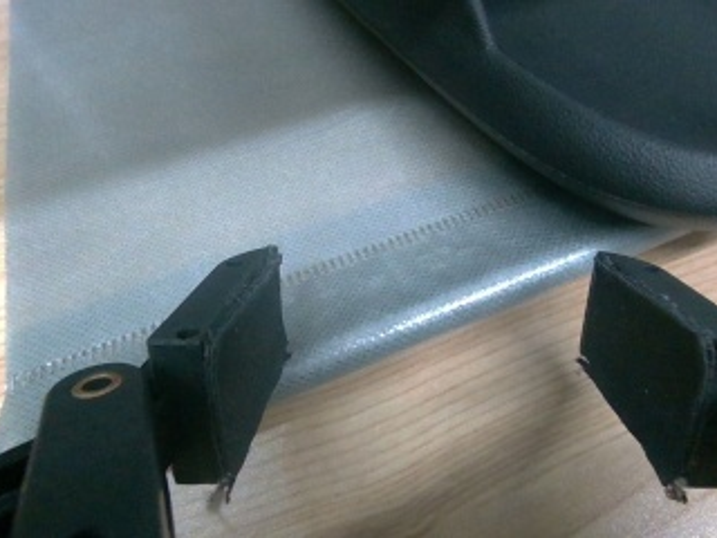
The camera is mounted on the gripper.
> Tell me the distance from the viewpoint to the spot at pixel 151,256.
0.130 metres
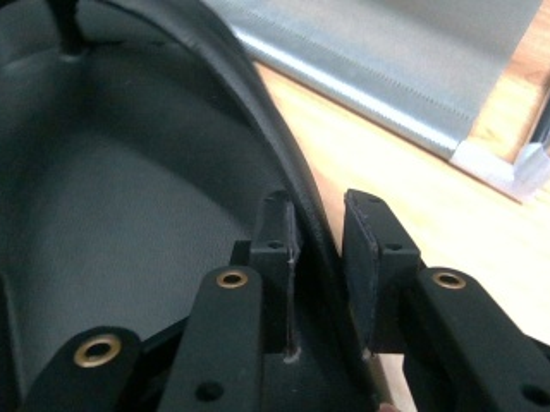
> Tell me the distance from the viewpoint to the spot at pixel 140,42.
0.180 metres
